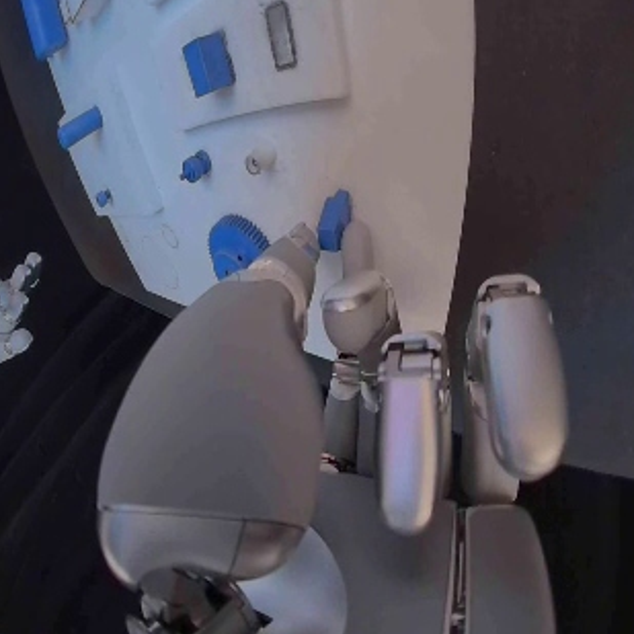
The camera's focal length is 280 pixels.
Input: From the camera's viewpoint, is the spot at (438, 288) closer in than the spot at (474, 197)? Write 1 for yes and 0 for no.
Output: 0
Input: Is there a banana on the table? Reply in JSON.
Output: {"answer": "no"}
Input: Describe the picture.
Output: A grey robotic hand reaches over a white table holding blue parts, including a gear and several blocks and pegs, with part of another robotic hand visible at the left.
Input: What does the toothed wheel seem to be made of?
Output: The toothed wheel seems to be made of plastic.
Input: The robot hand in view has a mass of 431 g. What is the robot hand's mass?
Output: The robot hand's mass is 431 g.
